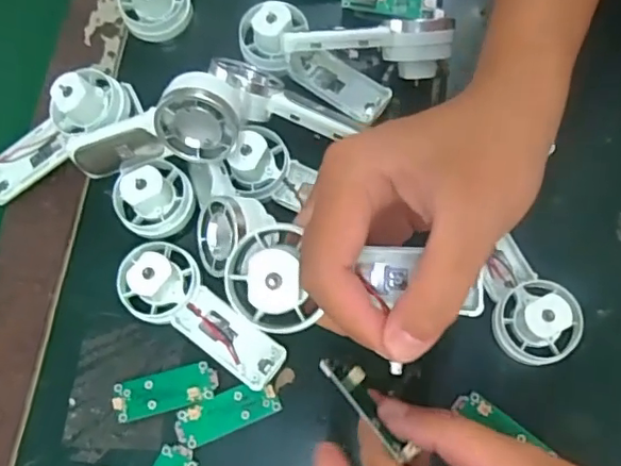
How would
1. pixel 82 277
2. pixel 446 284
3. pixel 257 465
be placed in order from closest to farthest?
pixel 446 284, pixel 257 465, pixel 82 277

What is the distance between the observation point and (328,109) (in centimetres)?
32.6

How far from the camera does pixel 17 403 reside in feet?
0.993

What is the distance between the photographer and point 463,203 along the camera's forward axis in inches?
7.91

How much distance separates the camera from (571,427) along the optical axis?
282mm

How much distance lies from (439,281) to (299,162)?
0.480 feet

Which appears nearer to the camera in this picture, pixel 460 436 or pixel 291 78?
pixel 460 436

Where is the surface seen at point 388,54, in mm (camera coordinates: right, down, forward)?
(42, -95, 321)

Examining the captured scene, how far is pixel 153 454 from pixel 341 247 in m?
0.162

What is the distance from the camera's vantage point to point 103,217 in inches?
12.86

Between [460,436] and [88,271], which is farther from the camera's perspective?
[88,271]

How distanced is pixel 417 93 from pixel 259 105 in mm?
89

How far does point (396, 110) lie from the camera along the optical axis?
0.336 meters

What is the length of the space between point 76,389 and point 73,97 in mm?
148

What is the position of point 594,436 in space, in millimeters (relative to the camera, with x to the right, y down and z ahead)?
(137, 98, 280)

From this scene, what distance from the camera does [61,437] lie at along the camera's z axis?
0.970 feet

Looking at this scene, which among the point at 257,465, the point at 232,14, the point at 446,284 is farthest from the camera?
the point at 232,14

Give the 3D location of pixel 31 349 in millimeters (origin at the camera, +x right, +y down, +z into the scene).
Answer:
(-143, 60, 311)

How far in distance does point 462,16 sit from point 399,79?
0.207ft

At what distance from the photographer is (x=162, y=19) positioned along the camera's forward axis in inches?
13.83

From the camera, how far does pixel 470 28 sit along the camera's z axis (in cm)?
35.5

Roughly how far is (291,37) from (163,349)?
172mm

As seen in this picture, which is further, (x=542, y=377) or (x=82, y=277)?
(x=82, y=277)
